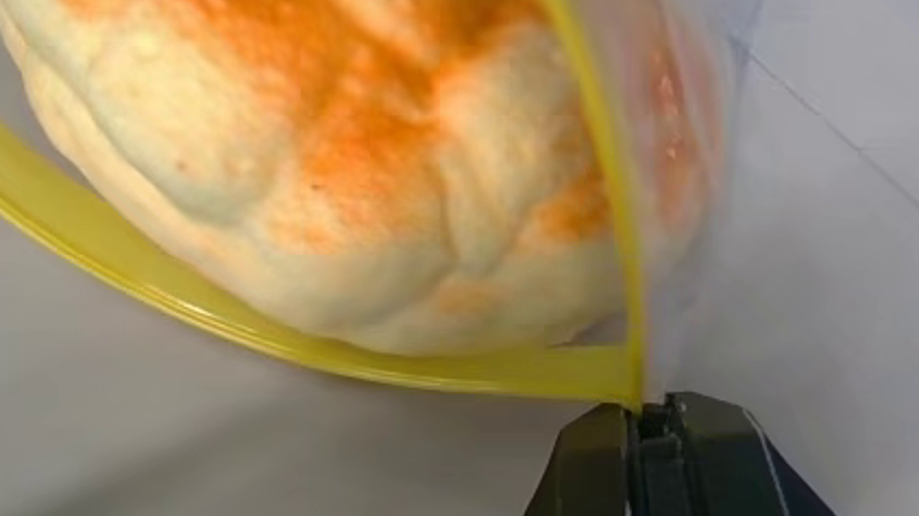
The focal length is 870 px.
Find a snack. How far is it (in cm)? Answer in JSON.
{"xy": [286, 44], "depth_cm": 7.8}
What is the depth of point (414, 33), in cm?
8.0
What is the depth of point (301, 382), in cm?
10.0
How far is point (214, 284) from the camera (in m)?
0.094
